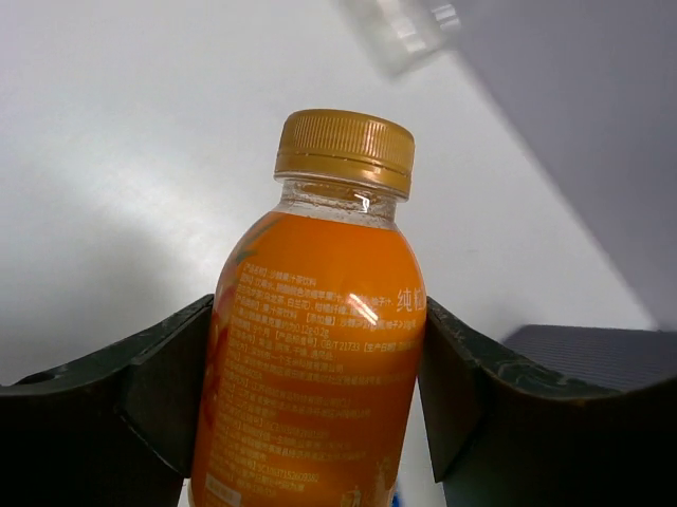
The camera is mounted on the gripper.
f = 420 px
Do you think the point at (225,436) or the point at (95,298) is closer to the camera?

point at (225,436)

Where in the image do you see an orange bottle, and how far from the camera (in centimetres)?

(318,350), 9.5 cm

